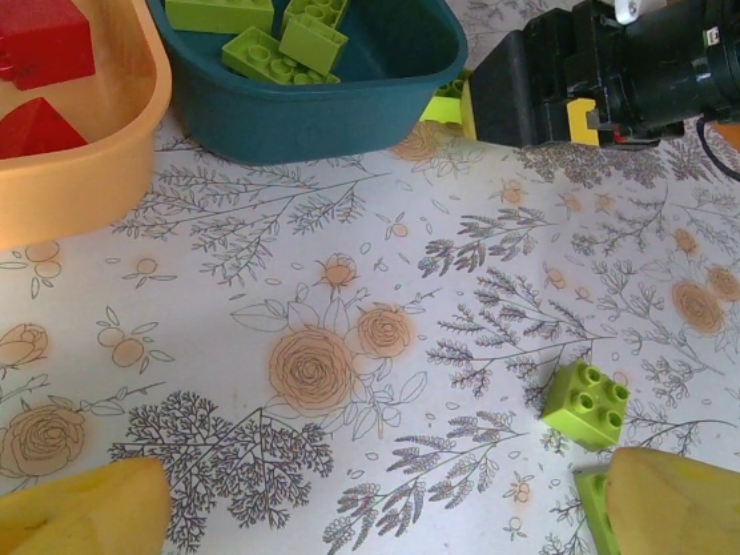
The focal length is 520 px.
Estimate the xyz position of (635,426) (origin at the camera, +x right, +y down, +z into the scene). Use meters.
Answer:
(0.142, 0.079, 0.271)

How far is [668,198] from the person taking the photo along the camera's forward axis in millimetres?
385

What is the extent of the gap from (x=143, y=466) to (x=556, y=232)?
29.6 cm

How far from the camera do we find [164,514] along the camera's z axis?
9.3 centimetres

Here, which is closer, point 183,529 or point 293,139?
point 183,529

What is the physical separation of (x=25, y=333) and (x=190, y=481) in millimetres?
90

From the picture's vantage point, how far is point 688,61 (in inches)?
9.23

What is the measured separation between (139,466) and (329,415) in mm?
145

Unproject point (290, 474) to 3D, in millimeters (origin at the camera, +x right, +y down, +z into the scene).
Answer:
(-32, 80, 209)

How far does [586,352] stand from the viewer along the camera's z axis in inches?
11.29

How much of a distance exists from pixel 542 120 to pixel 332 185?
0.385 feet

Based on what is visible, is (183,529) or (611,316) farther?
(611,316)

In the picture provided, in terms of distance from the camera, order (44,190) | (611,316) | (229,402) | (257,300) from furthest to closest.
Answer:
(611,316) > (257,300) > (229,402) > (44,190)

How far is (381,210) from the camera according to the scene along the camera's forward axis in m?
0.295

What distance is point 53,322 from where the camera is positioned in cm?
21.3

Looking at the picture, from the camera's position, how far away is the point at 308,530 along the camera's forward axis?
200 mm

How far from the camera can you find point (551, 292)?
0.991ft

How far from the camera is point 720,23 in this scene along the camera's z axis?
222mm

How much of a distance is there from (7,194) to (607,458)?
0.930ft

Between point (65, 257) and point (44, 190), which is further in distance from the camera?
point (65, 257)

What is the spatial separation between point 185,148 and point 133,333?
4.28 inches

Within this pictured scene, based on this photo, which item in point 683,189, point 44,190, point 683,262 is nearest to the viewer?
point 44,190

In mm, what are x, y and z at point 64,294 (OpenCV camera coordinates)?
(-129, 7, 220)
